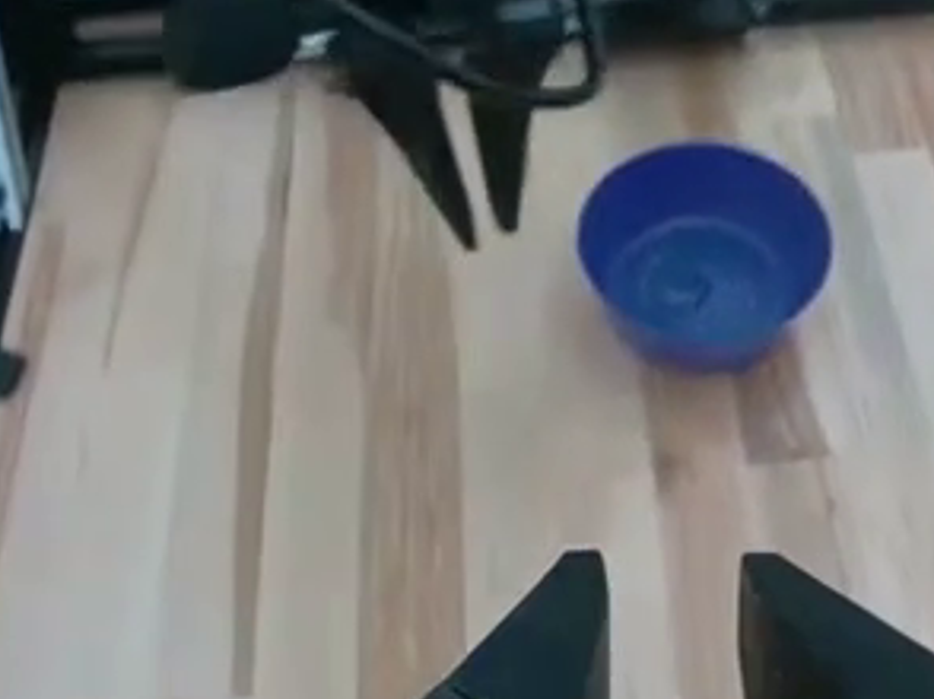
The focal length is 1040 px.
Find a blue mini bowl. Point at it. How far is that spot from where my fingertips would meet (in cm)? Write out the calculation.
Where the fingertips would meet: at (674, 585), depth ≈ 10.9 cm
Blue mini bowl: at (706, 227), depth ≈ 53.6 cm
Forward = object depth - fingertip depth = 53.6 - 10.9 = 42.7 cm
Right of the fingertips ≈ 5.8 cm
Down from the fingertips ≈ -11.3 cm
Straight-line distance = √(forward² + right² + down²) = √(42.7² + 5.8² + (-11.3)²) = 44.5 cm
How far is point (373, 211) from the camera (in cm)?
55.2
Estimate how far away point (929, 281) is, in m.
0.52
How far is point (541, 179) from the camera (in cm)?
56.2
